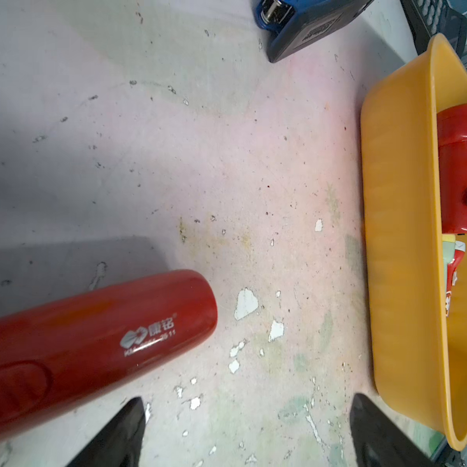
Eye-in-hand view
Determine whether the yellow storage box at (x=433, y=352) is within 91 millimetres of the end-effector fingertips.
no

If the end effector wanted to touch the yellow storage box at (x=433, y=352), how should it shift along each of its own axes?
Go 156 millimetres to the right, 82 millimetres down and 96 millimetres forward.

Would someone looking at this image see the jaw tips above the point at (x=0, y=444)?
Yes.

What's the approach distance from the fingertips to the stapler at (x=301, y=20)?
Still 150 millimetres.

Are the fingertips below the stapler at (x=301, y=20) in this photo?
Yes.

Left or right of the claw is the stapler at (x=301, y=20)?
The stapler at (x=301, y=20)? right.

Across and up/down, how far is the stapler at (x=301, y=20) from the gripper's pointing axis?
The in-plane displacement from the gripper axis to the stapler at (x=301, y=20) amounts to 35 millimetres to the right and 135 millimetres up.

